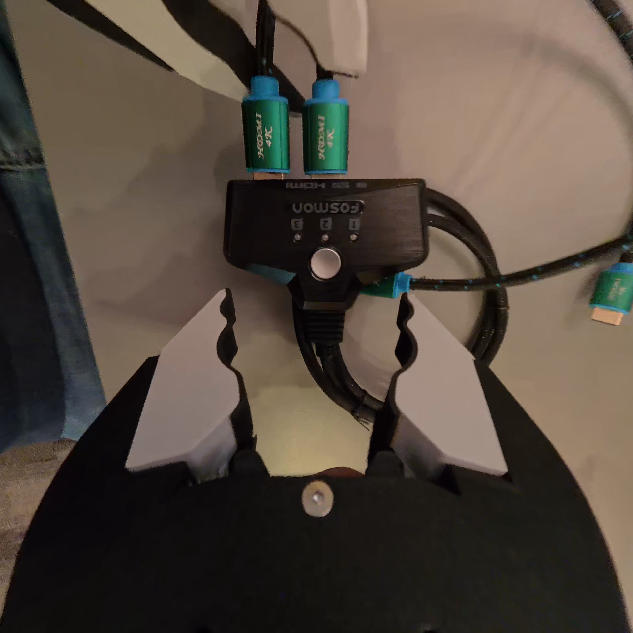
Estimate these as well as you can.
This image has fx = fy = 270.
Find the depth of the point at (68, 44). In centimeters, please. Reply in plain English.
The z-distance from the camera to the point at (68, 44) is 14.9 centimeters.
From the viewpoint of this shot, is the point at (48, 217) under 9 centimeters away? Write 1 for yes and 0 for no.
0
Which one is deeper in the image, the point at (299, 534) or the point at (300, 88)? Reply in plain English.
Seen from the camera, of the point at (300, 88) and the point at (299, 534) the further one is the point at (300, 88).
